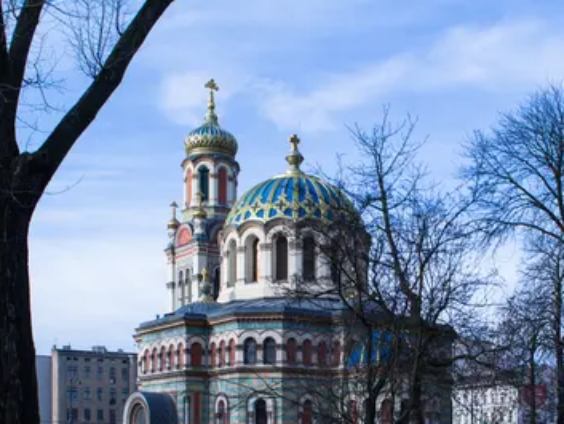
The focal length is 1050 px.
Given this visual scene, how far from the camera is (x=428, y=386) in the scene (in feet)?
89.1

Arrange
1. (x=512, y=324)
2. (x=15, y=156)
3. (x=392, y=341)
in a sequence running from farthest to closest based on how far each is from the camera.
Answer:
(x=512, y=324)
(x=392, y=341)
(x=15, y=156)

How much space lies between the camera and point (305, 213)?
27529 millimetres

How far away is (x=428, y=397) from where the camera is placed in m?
26.8

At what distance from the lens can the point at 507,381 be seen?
2747 centimetres

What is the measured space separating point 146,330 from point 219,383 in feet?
18.7

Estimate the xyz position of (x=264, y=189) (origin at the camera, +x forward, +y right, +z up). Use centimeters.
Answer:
(5002, -82, 105)

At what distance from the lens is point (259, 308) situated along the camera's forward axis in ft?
151

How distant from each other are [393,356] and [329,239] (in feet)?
16.9

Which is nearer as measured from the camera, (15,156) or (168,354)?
(15,156)

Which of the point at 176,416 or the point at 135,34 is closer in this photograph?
the point at 135,34

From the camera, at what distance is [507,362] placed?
27552 mm

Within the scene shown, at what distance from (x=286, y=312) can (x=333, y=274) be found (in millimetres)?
20220

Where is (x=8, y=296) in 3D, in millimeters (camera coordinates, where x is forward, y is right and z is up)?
(14440, -3686, -1149)

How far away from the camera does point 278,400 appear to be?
1741 inches

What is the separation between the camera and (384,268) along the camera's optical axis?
22.8 metres

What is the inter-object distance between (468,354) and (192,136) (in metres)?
37.8

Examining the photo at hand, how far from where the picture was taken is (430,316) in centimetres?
2181

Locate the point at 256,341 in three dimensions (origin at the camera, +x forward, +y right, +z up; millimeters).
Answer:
(46010, -1117, -5656)

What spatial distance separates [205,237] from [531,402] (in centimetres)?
3376

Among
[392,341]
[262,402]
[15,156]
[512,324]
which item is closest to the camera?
[15,156]

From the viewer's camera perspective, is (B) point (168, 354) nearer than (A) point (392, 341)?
No

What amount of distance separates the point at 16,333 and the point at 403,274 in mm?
9642
